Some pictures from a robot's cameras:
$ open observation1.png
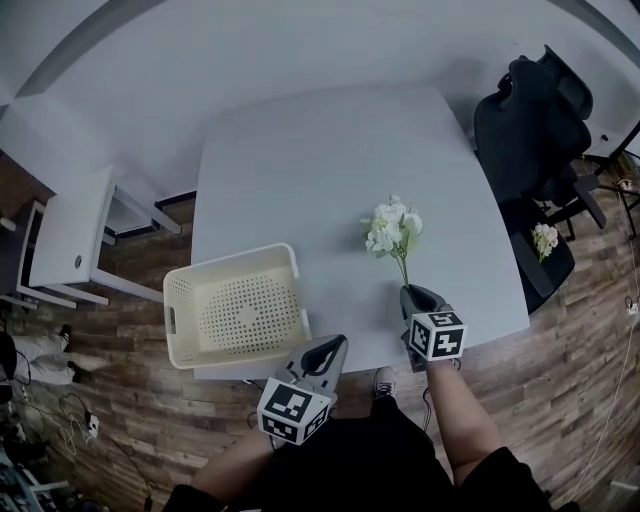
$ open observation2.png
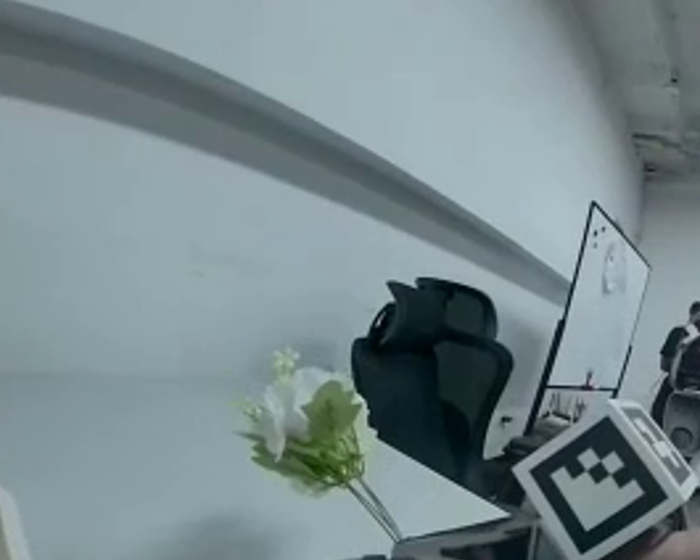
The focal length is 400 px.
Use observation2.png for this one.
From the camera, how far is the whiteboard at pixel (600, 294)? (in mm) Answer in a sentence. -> It's 1864 mm away.
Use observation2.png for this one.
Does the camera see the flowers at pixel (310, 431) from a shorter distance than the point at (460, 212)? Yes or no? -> yes
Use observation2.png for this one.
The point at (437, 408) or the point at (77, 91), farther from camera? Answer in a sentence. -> It would be the point at (437, 408).
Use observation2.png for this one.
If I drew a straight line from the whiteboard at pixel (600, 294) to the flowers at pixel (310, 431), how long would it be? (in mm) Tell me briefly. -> Just about 2068 mm.
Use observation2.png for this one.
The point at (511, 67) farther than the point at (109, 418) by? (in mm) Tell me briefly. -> Roughly 1113 mm.
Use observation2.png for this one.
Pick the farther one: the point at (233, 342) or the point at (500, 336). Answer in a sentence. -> The point at (500, 336) is more distant.
